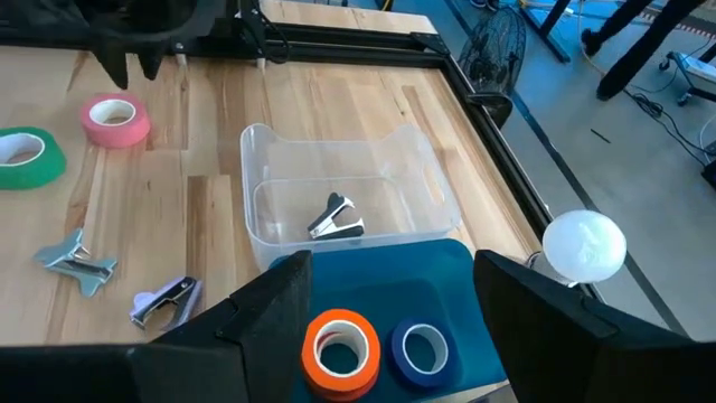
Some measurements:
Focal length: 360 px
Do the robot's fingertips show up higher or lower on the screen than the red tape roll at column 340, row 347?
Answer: Higher
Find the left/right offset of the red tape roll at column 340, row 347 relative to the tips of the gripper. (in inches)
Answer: Left by 1.3 inches
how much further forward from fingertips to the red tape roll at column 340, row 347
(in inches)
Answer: 5.8 inches
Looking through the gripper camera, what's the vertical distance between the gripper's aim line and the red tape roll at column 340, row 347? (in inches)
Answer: Down by 6.6 inches
